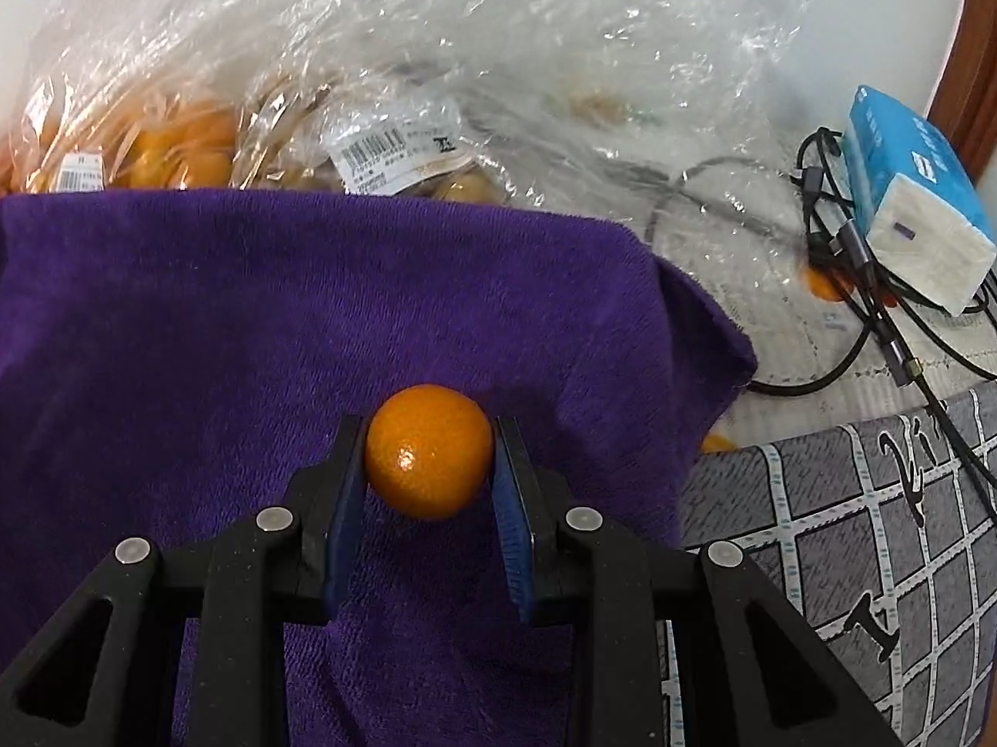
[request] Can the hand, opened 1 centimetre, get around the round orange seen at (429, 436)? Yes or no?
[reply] No
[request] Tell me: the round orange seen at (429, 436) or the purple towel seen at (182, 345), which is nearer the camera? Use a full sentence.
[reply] Of the two, the round orange seen at (429, 436) and the purple towel seen at (182, 345), the one nearest the camera is the round orange.
